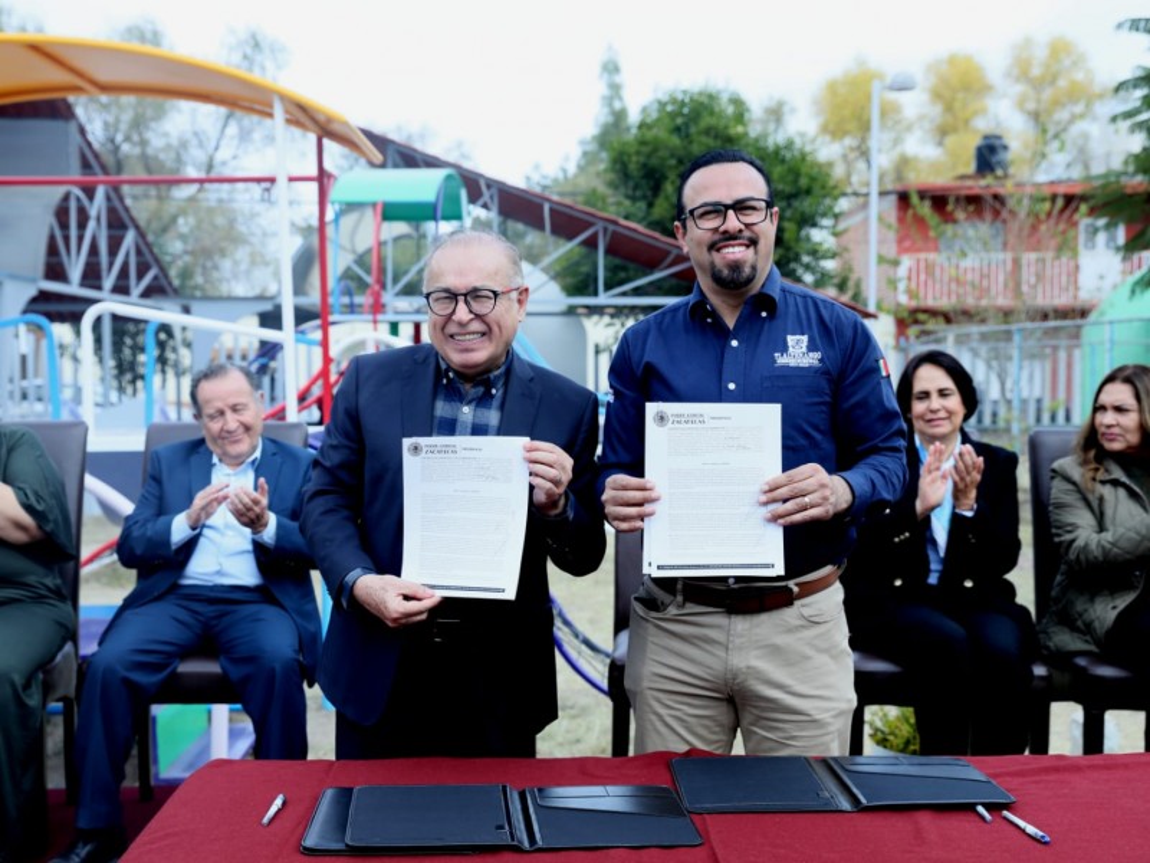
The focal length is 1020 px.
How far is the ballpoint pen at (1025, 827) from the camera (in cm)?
168.1
